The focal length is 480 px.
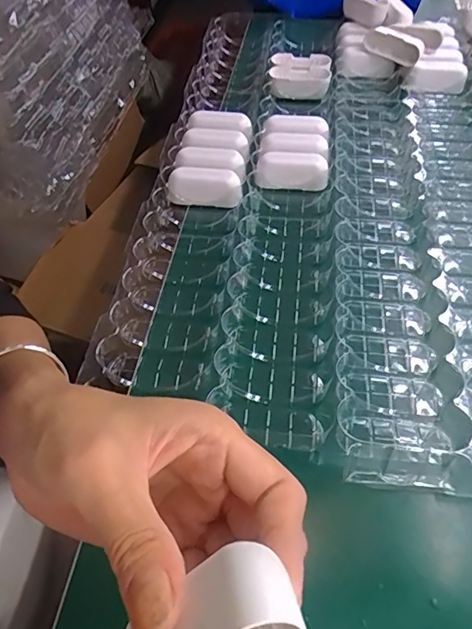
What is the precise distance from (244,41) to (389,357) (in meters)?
0.502

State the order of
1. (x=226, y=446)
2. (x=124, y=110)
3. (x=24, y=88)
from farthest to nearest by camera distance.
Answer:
(x=124, y=110), (x=24, y=88), (x=226, y=446)

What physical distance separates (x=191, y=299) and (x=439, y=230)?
211 mm

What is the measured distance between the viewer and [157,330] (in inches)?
13.51

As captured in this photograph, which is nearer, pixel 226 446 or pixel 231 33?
pixel 226 446

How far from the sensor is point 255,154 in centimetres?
44.4

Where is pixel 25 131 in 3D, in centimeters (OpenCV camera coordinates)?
(-33.3, -29.0, 76.3)

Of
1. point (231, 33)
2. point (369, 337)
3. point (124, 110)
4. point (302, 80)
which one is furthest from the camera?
point (124, 110)

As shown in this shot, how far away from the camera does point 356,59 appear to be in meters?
0.562

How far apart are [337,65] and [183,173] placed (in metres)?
0.259

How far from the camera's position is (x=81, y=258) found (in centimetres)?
84.8

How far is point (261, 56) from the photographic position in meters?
0.602

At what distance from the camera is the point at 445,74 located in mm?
531

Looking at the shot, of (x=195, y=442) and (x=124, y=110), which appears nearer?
(x=195, y=442)

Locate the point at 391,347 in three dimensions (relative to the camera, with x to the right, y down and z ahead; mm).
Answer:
(107, 23, 331)

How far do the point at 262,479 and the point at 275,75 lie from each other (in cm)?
47.5

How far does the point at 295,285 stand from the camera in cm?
36.8

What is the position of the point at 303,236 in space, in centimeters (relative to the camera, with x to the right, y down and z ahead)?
(5.6, -6.6, 40.3)

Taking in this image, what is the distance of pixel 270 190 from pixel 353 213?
7.8 centimetres

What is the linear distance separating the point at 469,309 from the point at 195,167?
0.829 feet

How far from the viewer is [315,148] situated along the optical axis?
1.433 ft

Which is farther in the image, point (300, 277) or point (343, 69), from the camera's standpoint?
point (343, 69)

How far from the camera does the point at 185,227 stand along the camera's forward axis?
41.3 cm
